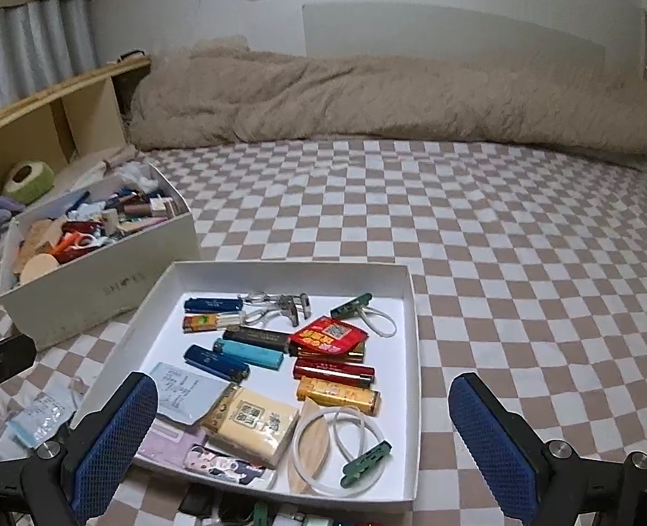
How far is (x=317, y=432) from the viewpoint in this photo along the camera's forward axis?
27.1cm

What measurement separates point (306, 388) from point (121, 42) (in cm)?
147.0

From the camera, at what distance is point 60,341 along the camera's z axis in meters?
0.382

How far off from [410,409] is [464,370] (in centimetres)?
8.5

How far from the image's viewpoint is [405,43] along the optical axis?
97.5cm

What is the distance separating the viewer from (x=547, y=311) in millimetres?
378

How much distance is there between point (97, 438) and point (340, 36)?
1.241 metres

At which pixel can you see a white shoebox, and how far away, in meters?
[101, 283], 0.395 meters

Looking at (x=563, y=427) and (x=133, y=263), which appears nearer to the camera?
(x=563, y=427)

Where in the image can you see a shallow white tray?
[411,351]

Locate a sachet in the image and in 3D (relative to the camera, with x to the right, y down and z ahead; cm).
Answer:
(42, 415), at (-30.6, 16.5, 25.6)

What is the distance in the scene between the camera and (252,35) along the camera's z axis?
39.85 inches

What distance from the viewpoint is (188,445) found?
0.270 metres

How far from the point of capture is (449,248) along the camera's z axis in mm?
498

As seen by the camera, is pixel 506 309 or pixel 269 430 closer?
pixel 269 430

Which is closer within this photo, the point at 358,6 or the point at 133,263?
the point at 133,263

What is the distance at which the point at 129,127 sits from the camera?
93.5 cm

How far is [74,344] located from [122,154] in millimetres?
691

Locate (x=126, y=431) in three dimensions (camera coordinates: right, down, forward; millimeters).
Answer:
(-56, 47, 78)

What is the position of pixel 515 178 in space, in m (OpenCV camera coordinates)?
(0.436, -0.194, 0.682)
